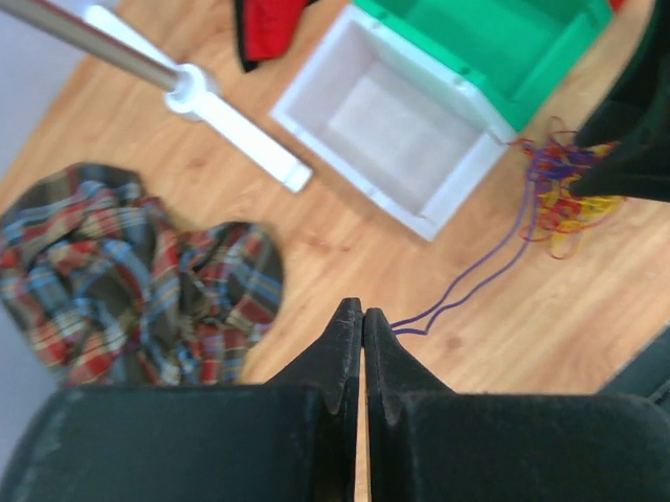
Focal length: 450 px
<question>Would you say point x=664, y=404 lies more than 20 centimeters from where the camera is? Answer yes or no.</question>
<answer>yes</answer>
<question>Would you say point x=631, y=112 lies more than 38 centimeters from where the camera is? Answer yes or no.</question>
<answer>no</answer>
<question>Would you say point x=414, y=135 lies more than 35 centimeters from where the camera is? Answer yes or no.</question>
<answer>yes</answer>
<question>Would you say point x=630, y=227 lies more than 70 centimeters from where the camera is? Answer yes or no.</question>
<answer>no</answer>
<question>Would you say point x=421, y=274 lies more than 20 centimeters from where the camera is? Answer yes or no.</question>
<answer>yes</answer>
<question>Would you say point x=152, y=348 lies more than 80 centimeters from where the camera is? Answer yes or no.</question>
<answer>no</answer>
